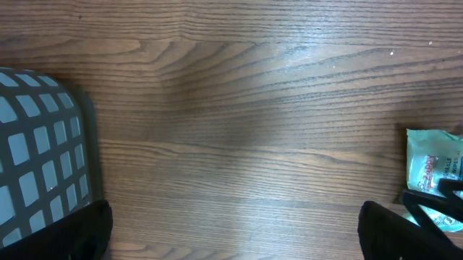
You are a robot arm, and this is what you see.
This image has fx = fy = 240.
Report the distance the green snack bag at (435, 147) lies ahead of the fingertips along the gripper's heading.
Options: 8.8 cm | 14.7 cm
14.7 cm

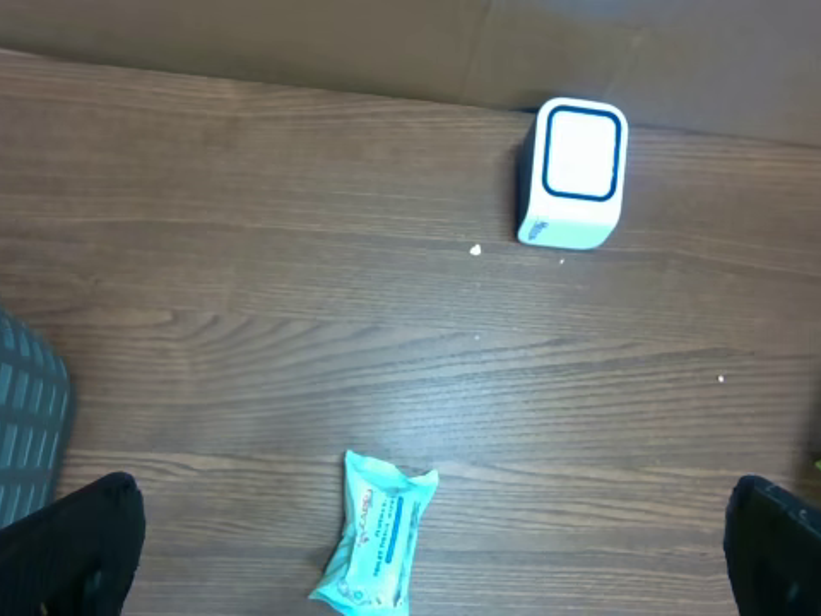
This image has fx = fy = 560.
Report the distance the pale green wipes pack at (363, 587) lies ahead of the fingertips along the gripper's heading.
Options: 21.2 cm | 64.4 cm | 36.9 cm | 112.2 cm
21.2 cm

